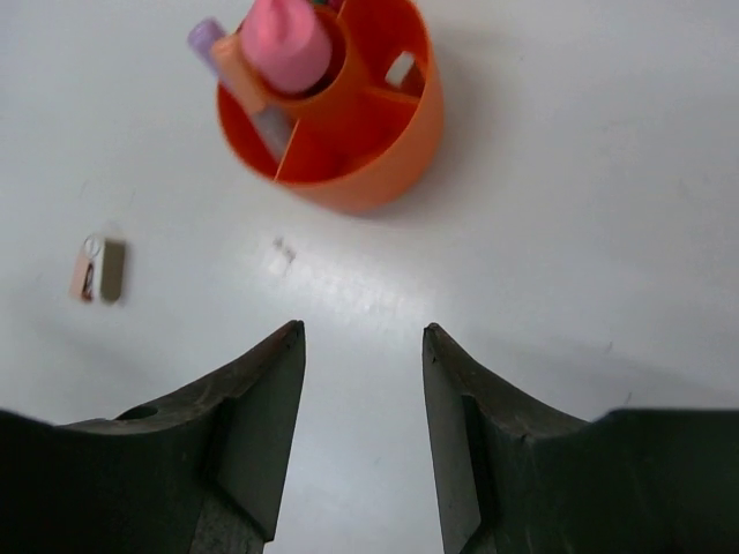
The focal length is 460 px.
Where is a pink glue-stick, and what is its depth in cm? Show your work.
Location: (285, 43)
Edge pixels: (241, 47), (330, 47)
Apparent size = 330 - 241 = 89 px
Physical size ~ 4.7 cm
Depth = focal length * physical size / apparent size = 460 * 4.7 / 89 = 24.3 cm
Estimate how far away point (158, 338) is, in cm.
41.1
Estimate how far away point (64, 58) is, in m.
0.480
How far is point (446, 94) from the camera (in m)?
0.361
